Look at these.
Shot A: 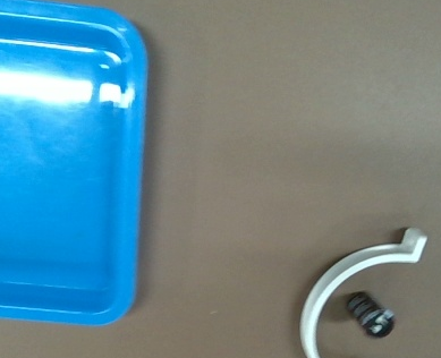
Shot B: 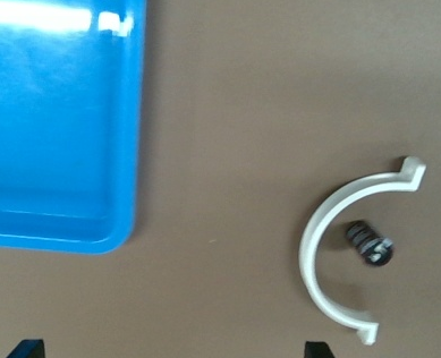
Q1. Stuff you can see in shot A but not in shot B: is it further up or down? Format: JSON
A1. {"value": "up"}

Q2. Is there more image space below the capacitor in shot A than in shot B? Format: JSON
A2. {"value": "no"}

